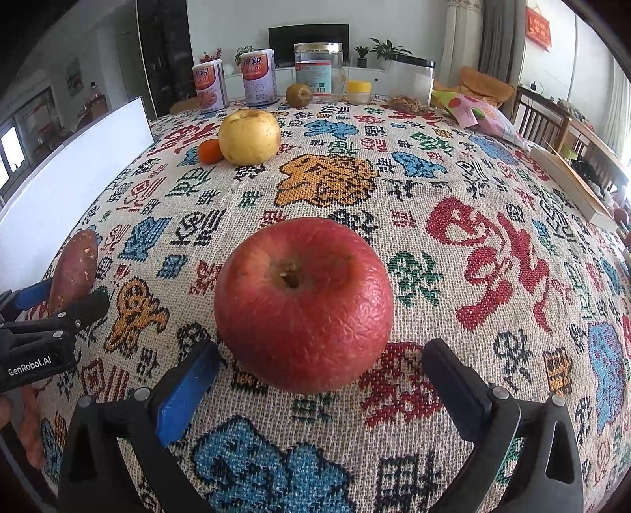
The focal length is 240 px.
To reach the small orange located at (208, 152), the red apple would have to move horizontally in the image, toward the left.
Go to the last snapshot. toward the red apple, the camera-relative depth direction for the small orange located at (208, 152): closer
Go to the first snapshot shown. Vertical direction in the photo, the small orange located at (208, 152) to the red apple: down.
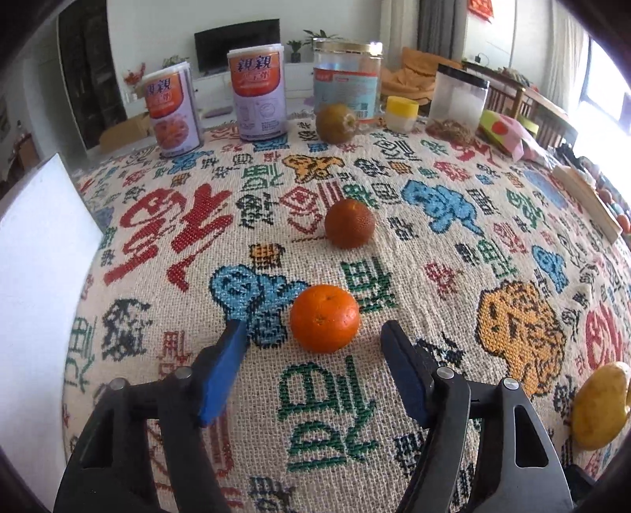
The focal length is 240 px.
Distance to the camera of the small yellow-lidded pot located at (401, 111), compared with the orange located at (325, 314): farther.
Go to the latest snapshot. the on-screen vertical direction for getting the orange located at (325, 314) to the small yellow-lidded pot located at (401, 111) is up
